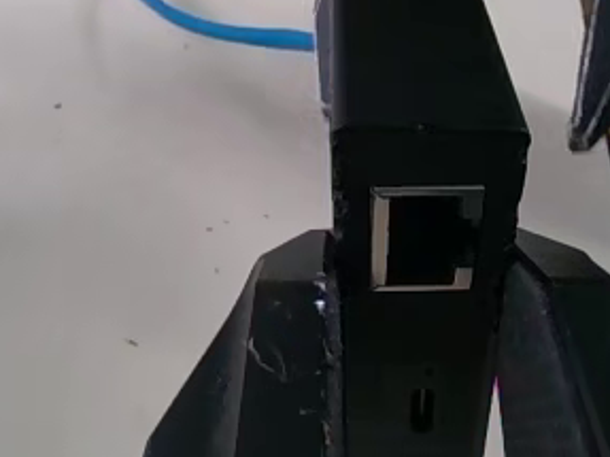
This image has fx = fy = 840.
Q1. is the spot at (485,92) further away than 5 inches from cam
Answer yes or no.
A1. no

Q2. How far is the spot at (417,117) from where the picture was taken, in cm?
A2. 8.3 centimetres

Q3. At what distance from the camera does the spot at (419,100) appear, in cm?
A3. 8.5 centimetres

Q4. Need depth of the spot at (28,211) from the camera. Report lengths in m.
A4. 0.226 metres

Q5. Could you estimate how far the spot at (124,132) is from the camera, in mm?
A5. 259 millimetres

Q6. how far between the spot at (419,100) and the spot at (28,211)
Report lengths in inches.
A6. 6.5 inches

